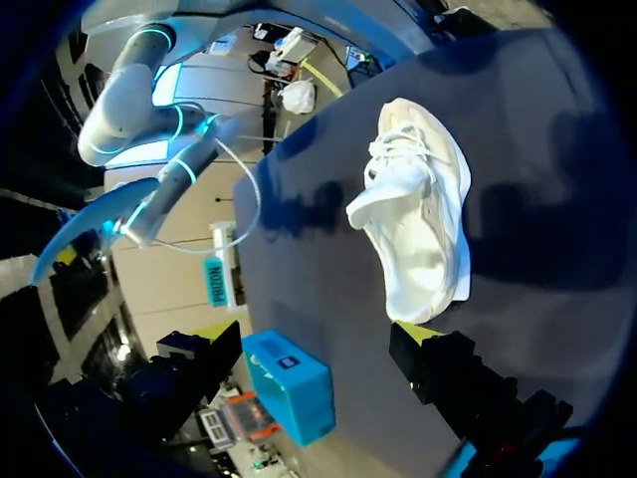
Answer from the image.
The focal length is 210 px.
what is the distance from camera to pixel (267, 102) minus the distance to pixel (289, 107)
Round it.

Pixel (267, 102) is 57 centimeters farther back.

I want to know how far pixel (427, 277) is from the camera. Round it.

The depth is 20 centimeters.

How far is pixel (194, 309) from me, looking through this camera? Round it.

It's 207 centimeters away.

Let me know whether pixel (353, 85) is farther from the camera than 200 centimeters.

No

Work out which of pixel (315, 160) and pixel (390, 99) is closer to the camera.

Pixel (390, 99) is the nearer one.

